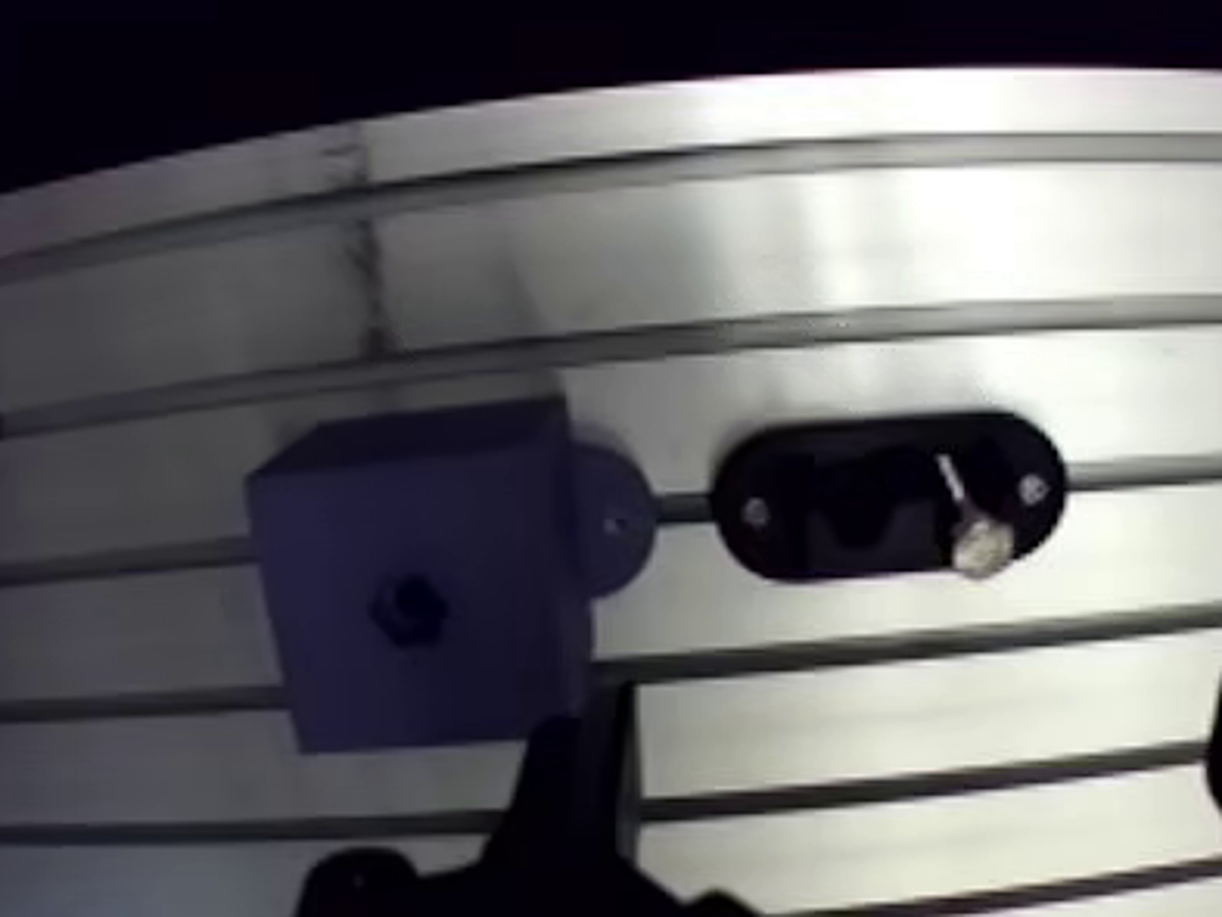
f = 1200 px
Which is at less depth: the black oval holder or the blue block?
blue block

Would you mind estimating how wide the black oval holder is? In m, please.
0.046

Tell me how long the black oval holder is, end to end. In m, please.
0.104

